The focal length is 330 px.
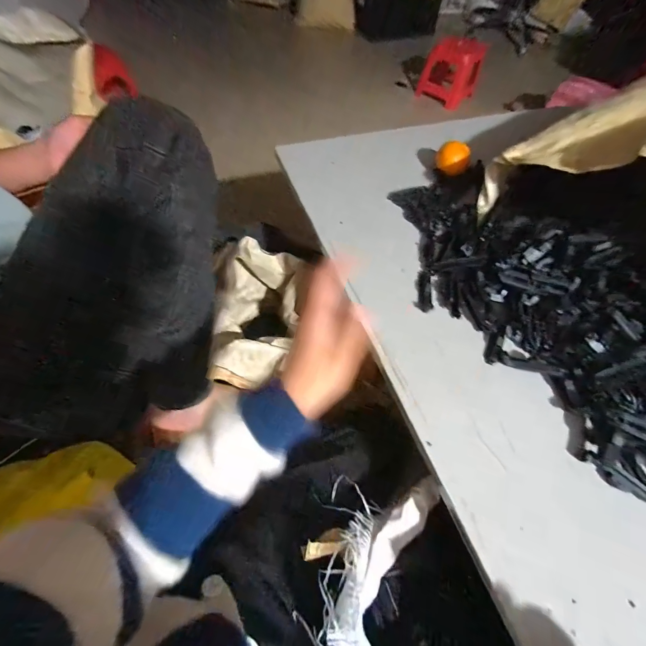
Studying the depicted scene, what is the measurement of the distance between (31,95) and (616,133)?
110.6 centimetres

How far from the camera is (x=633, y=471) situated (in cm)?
35.4

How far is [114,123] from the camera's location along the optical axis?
1.246 feet

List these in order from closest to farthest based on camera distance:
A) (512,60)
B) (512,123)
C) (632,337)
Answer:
(632,337), (512,123), (512,60)

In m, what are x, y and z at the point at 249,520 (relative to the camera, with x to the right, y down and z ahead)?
(-0.091, 0.243, 0.408)

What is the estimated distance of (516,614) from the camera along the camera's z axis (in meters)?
0.294

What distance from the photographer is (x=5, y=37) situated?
630 millimetres

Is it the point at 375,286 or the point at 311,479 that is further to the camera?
the point at 375,286

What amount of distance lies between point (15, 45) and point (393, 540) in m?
1.093

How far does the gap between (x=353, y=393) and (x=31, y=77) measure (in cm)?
96.0

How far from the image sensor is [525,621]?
11.42 inches

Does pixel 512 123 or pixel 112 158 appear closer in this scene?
pixel 112 158

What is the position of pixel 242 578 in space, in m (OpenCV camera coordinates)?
(-0.091, 0.291, 0.377)

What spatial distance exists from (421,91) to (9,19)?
6.571ft

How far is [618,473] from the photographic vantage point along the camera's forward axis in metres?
0.347

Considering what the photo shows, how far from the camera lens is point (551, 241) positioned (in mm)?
468

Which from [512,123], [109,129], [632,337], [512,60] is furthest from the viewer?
[512,60]

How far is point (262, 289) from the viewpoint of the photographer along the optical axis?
74.5cm

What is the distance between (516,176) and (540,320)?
0.260m

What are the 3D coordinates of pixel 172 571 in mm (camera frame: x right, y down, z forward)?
(-121, 199, 265)

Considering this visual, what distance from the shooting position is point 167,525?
285 mm

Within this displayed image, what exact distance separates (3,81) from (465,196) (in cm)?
95.7
